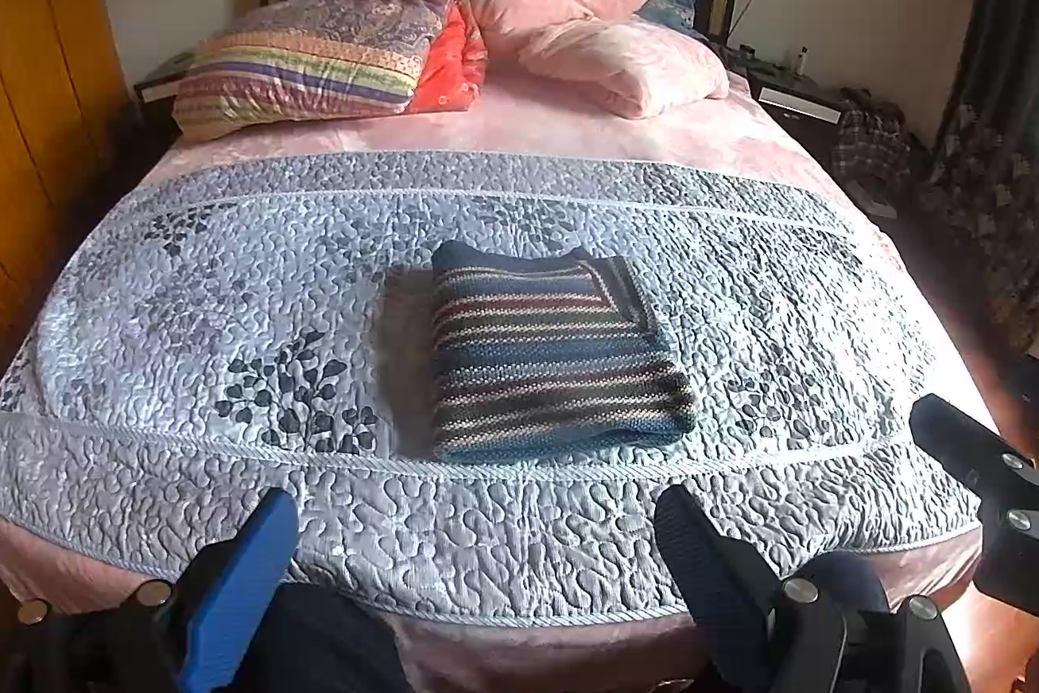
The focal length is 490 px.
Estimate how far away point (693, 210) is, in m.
0.773
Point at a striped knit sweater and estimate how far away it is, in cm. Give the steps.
Pixel: (552, 354)
Endpoints: (434, 352), (666, 347)
Size in pixels = √((666 - 434)² + (352 - 347)²) = 232 px
True size ≈ 24.8 cm
Distance from the camera = focal length · true size / size in pixels = 490 · 24.8 / 232 = 52.4 cm
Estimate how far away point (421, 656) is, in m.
0.396
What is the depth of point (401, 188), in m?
0.778
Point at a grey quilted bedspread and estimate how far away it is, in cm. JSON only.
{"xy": [230, 340], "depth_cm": 56.0}
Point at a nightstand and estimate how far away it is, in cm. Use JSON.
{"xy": [808, 110], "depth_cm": 147.2}
